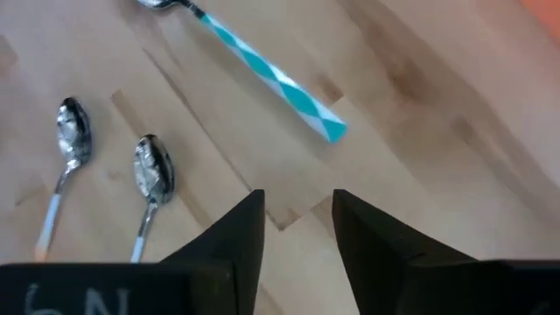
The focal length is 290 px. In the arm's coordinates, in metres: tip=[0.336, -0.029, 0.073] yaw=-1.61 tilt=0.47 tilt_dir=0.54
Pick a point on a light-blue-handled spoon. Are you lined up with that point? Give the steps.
Light-blue-handled spoon: pixel (319, 117)
Where the gripper would land: (326, 187)
Offset right in the picture ≈ -0.003 m
Offset up in the picture ≈ 0.043 m
Picture right, in the arm's axes = (cos(yaw), sin(yaw)) = (cos(-1.61), sin(-1.61)) = (-0.039, -0.999)
Picture up, in the arm's axes = (-sin(yaw), cos(yaw)) = (0.999, -0.039)
Move = offset right × picture right + offset up × picture up = -0.003 × (-0.039, -0.999) + 0.043 × (0.999, -0.039) = (0.043, 0.001) m
Goal = tip + move = (0.336, -0.029) + (0.043, 0.001) = (0.379, -0.028) m
Length of the move = √(0.043² + 0.001²) = 0.043 m
Lined up (within 0.02 m)? 0.043 ≥ 0.02, so no
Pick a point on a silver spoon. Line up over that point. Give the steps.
Silver spoon: pixel (73, 121)
Where the gripper would land: (326, 187)
Offset right in the picture ≈ -0.170 m
Offset up in the picture ≈ 0.044 m
Picture right, in the arm's axes = (cos(yaw), sin(yaw)) = (cos(-1.61), sin(-1.61)) = (-0.039, -0.999)
Picture up, in the arm's axes = (-sin(yaw), cos(yaw)) = (0.999, -0.039)
Move = offset right × picture right + offset up × picture up = -0.170 × (-0.039, -0.999) + 0.044 × (0.999, -0.039) = (0.051, 0.168) m
Goal = tip + move = (0.336, -0.029) + (0.051, 0.168) = (0.387, 0.139) m
Length of the move = √(0.051² + 0.168²) = 0.176 m
Already lined up (within 0.02 m)? 0.176 ≥ 0.02, so no
